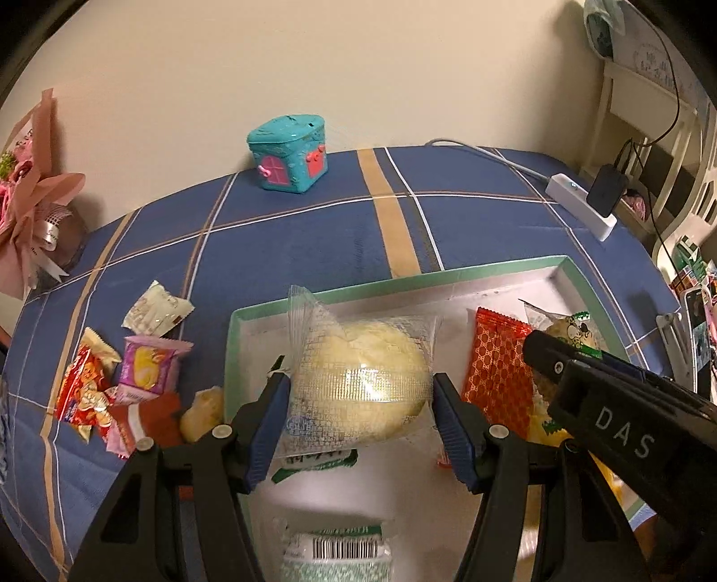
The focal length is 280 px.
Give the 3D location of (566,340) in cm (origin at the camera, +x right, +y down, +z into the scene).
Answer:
(11.2, 1.7, 11.6)

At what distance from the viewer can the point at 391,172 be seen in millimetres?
326

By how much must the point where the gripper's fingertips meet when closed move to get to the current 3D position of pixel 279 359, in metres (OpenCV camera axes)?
(-0.052, 0.000, 0.046)

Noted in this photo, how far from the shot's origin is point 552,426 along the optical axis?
0.12m

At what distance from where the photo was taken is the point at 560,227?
264 mm

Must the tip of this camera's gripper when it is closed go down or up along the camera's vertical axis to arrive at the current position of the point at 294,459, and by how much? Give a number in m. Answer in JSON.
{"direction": "down", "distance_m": 0.047}

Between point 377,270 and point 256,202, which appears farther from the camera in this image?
point 256,202

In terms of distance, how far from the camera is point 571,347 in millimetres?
98

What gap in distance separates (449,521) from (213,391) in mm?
167

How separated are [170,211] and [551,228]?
0.53m

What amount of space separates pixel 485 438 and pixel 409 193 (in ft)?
0.92

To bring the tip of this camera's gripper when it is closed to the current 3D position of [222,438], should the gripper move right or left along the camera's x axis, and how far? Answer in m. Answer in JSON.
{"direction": "left", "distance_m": 0.040}

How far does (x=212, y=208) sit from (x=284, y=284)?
0.19 metres

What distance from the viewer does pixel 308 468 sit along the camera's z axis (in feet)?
0.43

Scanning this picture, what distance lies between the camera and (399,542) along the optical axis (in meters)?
0.12

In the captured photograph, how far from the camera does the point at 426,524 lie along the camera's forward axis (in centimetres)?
12.3

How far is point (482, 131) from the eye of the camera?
1.211 ft

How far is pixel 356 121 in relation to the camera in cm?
34.6

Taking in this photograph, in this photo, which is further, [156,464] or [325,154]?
[325,154]

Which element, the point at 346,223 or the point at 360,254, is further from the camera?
the point at 346,223

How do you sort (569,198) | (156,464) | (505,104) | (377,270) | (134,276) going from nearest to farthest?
(156,464) → (377,270) → (134,276) → (569,198) → (505,104)

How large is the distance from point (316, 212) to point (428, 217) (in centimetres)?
11.9

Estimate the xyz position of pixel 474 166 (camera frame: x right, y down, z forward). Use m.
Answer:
(0.173, -0.208, 0.340)

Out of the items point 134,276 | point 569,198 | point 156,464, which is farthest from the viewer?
point 569,198

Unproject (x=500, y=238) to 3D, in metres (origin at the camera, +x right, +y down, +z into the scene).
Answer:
(0.147, -0.071, 0.250)

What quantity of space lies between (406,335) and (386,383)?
0.094 ft

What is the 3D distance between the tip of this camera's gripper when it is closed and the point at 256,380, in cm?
8.7
